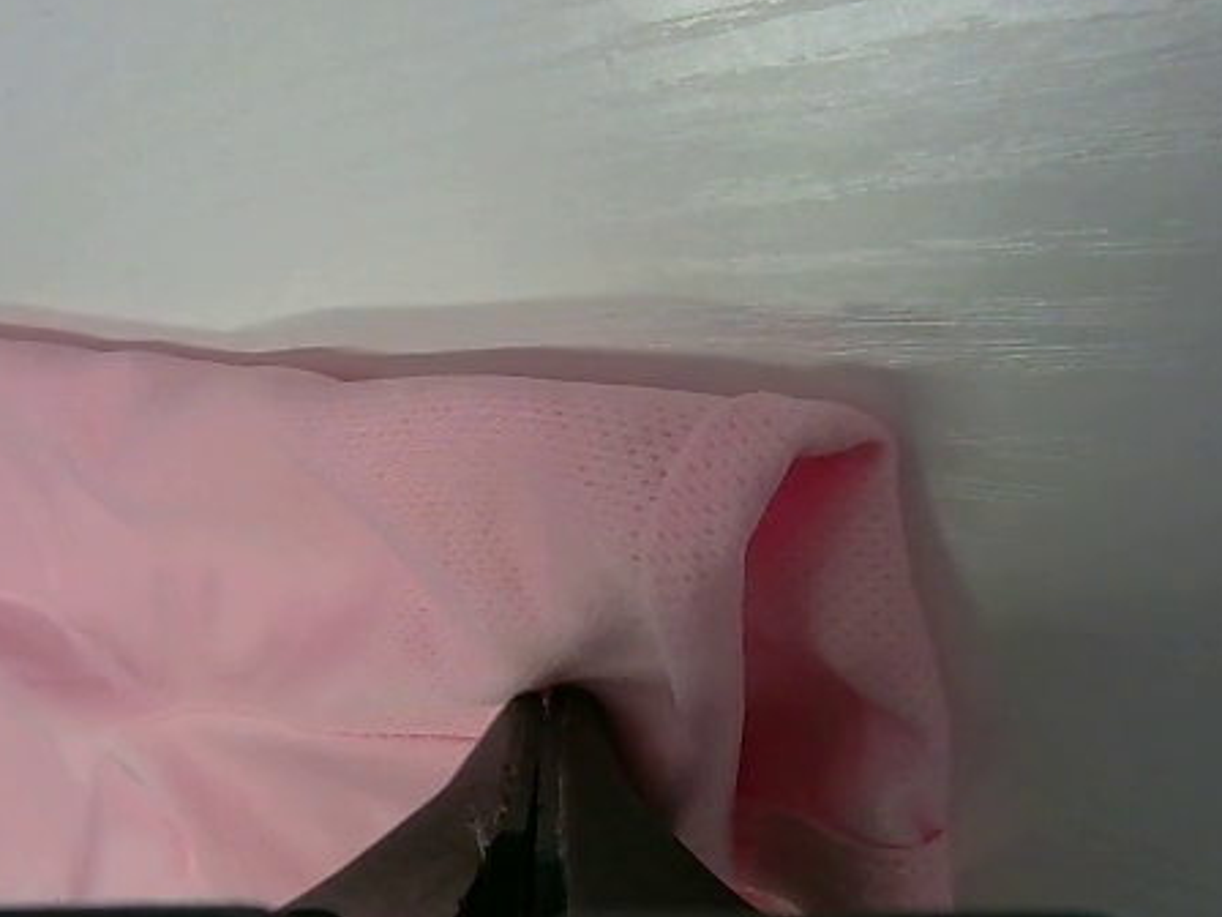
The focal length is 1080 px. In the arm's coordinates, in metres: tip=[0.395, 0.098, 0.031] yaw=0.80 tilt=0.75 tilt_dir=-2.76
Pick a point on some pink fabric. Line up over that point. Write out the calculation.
Pink fabric: pixel (396, 571)
Spot straight below the gripper: (569, 700)
Gap right in the image ~ -0.030 m
Gap up in the image ~ 0.011 m
Image right, in the arm's axes = (cos(yaw), sin(yaw)) = (cos(0.80), sin(0.80)) = (0.697, 0.717)
Image up, in the arm's axes = (-sin(yaw), cos(yaw)) = (-0.717, 0.697)
Move = gap right * image right + gap up * image up = -0.030 * (0.697, 0.717) + 0.011 * (-0.717, 0.697) = (-0.029, -0.014) m
Target = tip + move = (0.395, 0.098) + (-0.029, -0.014) = (0.366, 0.084) m
Length of the move = sqrt((-0.029)**2 + (-0.014)**2) = 0.032 m
Lined up before the move (within 0.02 m)? 0.032 >= 0.02, so no
